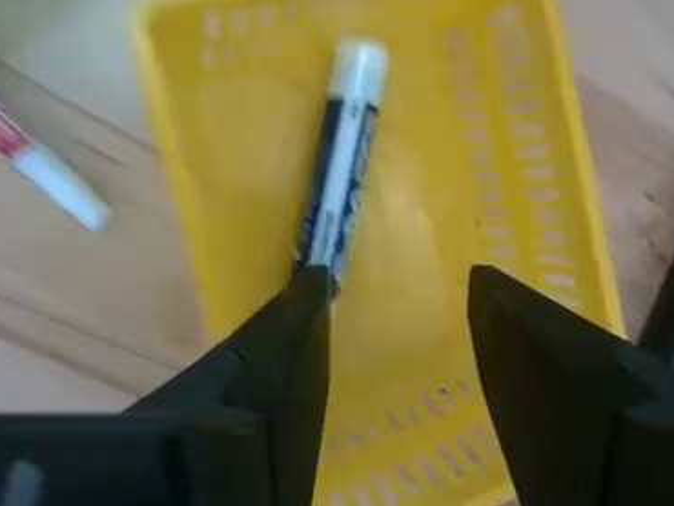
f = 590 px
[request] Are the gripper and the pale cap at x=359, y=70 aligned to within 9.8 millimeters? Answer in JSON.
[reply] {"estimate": false}
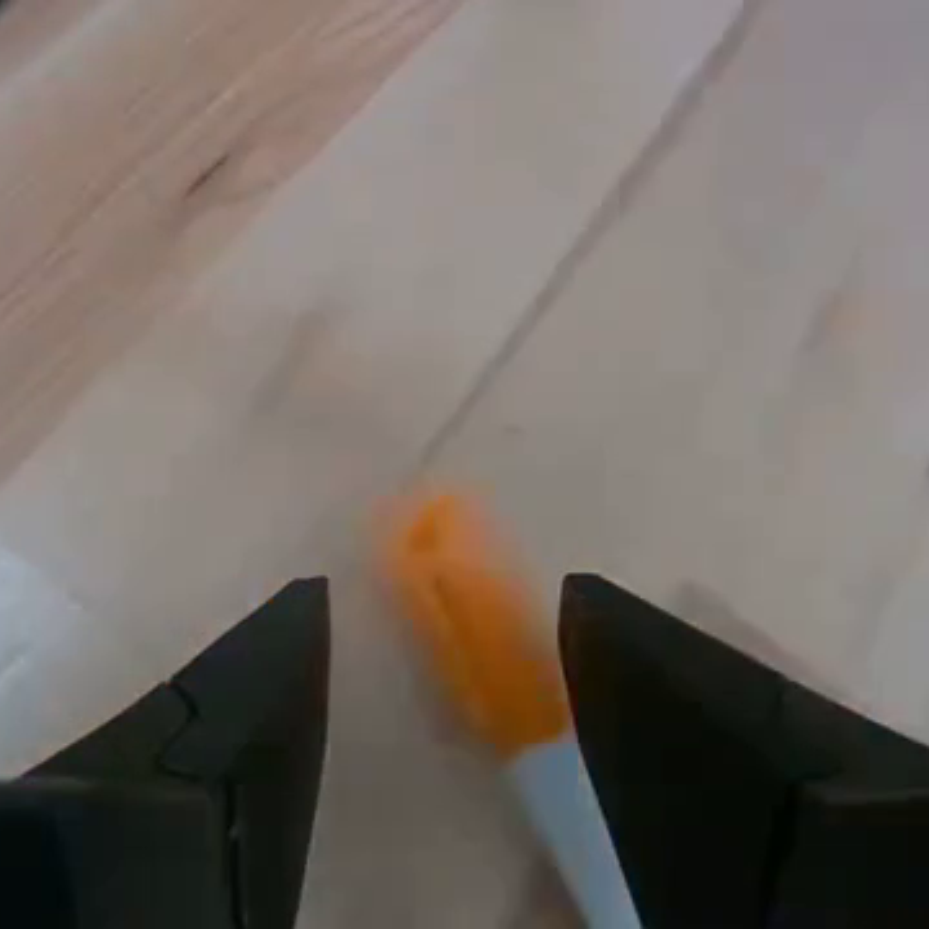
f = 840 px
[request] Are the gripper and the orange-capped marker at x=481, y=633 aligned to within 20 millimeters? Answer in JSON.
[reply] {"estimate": true}
